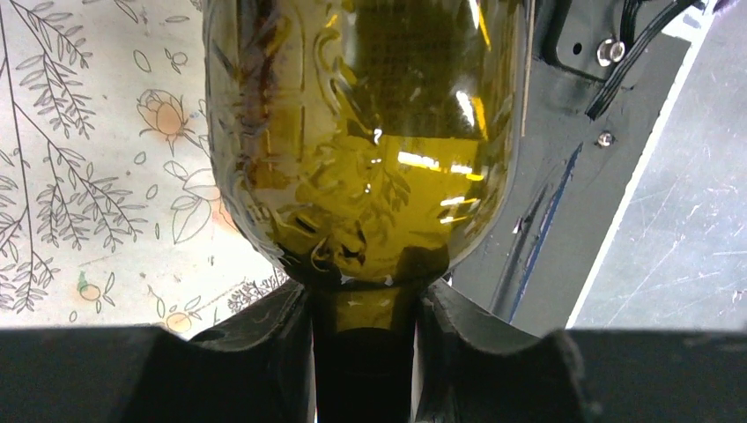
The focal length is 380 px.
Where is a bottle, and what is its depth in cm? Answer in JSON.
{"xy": [364, 88], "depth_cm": 7.6}
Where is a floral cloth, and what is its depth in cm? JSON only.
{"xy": [125, 251], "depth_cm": 17.4}
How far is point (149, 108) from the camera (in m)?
0.16
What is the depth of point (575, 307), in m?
0.29
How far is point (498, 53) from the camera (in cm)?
8.0
